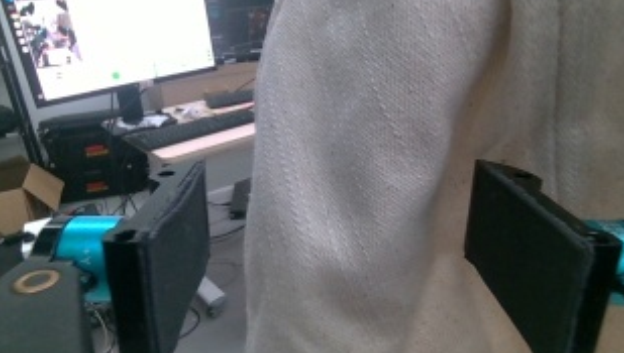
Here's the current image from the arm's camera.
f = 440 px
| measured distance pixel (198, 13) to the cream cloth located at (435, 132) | 155.9 centimeters. |
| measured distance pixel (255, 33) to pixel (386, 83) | 172.7 centimeters. |
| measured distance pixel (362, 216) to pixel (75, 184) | 272.7 centimeters. |
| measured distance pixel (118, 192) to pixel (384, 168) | 270.5 centimeters. |
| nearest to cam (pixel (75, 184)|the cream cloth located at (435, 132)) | The cream cloth located at (435, 132). |
